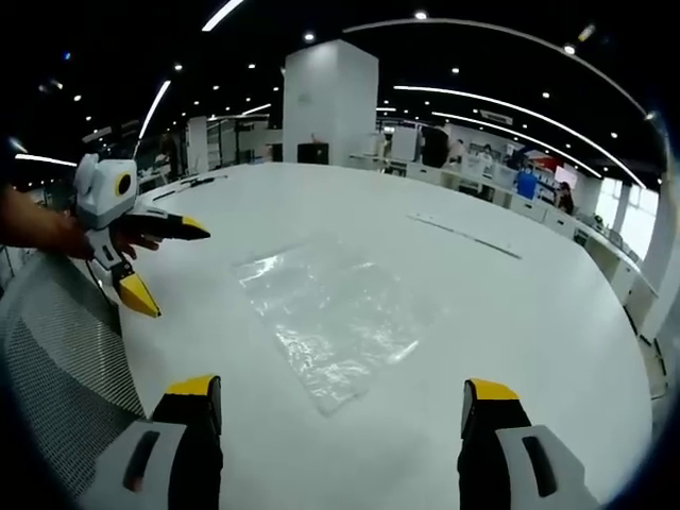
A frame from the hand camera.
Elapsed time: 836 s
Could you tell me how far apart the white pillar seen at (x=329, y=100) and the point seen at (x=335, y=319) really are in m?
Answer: Approx. 2.8 m
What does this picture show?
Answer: It shows a wide-angle view from a gripper over a white table with a piece of clear plastic on it, in a large, busy indoor workspace.
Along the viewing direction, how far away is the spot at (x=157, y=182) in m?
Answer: Approx. 2.9 m
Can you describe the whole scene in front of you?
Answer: A clear, shiny sheet of plastic that may be a bag lies on a white table, with my two yellow-tipped jaws open at the near edge. On the left, a hand holds another gripper with yellow tips. Behind the table is a large room with a dark ceiling, bright strip lights, a white pillar and several people in the background.
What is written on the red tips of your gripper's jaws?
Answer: The tips are yellow, not red, and I see no writing on them.
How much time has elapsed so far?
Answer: 836 seconds have elapsed.
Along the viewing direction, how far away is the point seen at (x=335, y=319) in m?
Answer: Approx. 0.2 m
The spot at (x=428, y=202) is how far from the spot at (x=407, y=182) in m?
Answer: Approx. 0.4 m
